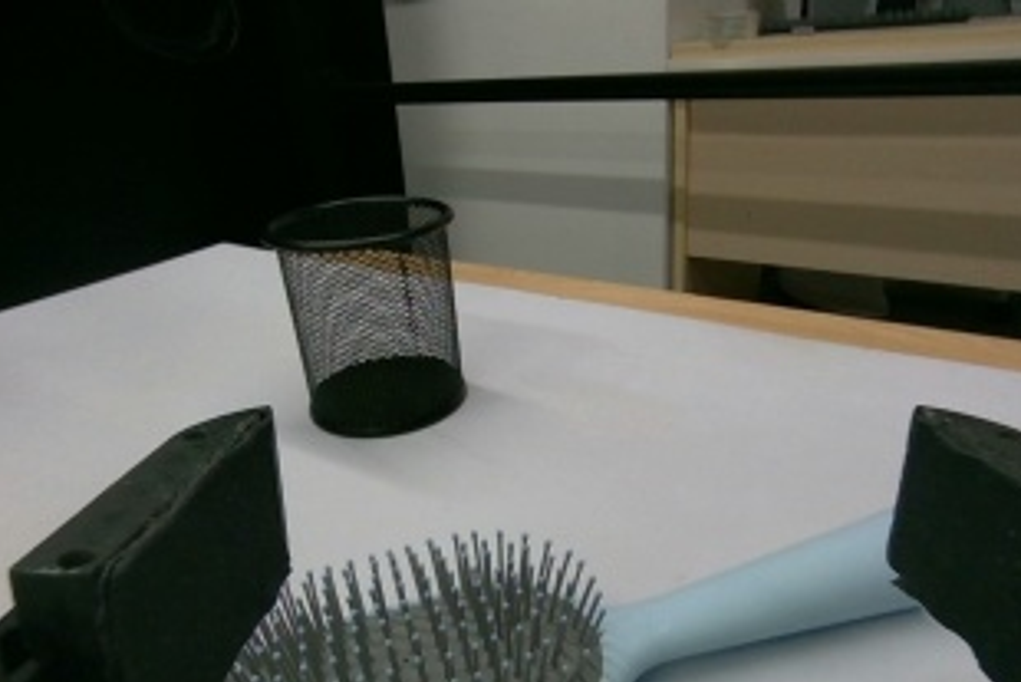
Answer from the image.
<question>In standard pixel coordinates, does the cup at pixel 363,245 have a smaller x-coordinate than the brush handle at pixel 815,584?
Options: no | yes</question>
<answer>yes</answer>
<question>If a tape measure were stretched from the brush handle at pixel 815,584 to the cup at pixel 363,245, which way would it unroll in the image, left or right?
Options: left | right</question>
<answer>left</answer>
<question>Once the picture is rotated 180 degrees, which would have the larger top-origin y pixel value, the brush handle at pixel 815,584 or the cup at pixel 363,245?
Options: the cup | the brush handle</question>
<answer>the cup</answer>
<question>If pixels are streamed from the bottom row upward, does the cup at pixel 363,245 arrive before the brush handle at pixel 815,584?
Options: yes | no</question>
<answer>no</answer>
